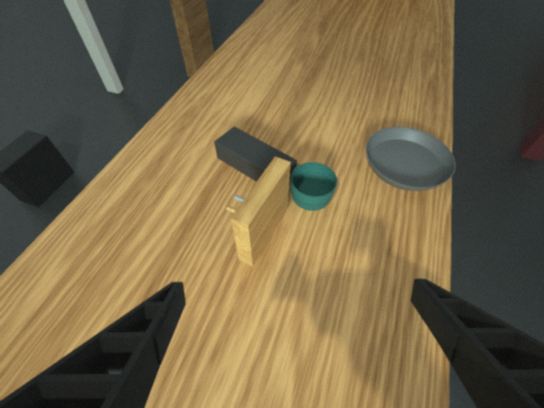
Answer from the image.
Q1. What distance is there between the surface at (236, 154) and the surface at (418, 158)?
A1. About 0.285 meters.

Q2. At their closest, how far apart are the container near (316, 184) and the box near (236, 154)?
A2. About 0.007 meters.

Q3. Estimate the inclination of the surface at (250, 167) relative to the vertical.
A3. About 1 deg.

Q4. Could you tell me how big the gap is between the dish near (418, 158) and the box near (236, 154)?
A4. About 0.109 meters.

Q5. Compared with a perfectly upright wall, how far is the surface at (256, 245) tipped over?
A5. About 0 deg.

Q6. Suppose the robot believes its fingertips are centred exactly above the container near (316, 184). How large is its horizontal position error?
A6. About 0.227 meters.

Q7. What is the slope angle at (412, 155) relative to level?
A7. About 0 deg.

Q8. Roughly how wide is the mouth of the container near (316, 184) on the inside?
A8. About 0.061 meters.

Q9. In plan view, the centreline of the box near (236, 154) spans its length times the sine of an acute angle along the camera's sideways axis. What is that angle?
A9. About 52 deg.

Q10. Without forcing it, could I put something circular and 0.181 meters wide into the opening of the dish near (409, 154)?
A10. No.

